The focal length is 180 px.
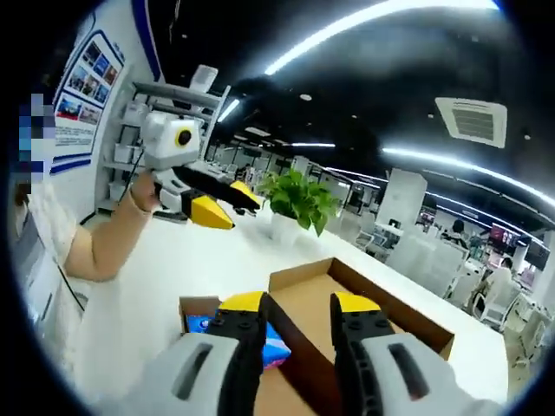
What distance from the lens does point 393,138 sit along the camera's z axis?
9.864ft

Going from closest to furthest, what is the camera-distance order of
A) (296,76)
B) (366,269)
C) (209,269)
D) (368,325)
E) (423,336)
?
1. (368,325)
2. (423,336)
3. (209,269)
4. (366,269)
5. (296,76)

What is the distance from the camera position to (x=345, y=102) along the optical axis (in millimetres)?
2589

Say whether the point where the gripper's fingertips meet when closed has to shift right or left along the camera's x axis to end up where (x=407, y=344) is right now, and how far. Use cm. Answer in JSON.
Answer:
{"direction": "right", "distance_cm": 3.2}

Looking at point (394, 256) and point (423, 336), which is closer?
point (423, 336)

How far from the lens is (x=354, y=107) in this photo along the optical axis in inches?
103.81

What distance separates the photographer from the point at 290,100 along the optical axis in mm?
3145

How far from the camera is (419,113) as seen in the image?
74.73 inches

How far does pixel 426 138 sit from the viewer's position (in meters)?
2.36

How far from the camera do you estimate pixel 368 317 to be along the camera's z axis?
7.1cm

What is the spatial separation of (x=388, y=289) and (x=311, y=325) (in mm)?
545

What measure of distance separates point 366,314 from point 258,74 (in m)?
3.41

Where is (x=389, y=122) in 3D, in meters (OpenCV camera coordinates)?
(1.685, -1.530, 2.559)

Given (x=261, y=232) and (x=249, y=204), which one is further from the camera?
(x=261, y=232)

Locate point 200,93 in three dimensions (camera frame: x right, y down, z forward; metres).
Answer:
(-1.152, -1.477, 1.711)

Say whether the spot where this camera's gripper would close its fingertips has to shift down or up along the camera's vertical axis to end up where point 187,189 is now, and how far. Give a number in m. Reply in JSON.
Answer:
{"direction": "up", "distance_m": 0.080}

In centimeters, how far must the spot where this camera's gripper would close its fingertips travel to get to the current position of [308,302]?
18.5

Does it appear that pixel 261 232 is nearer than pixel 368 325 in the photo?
No

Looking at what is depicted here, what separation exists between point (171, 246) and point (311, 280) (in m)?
0.41

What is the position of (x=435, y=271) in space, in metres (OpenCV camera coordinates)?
(0.837, 0.357, 0.774)

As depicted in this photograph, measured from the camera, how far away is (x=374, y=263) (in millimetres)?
886

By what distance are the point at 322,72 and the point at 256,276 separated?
8.763 ft

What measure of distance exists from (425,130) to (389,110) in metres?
0.70

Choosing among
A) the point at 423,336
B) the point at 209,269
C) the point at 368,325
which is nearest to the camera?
the point at 368,325

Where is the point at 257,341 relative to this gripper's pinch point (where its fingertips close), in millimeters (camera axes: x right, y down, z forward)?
(-27, 2, -64)

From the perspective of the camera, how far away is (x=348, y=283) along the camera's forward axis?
13.09 inches

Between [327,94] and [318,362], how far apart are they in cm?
322.1
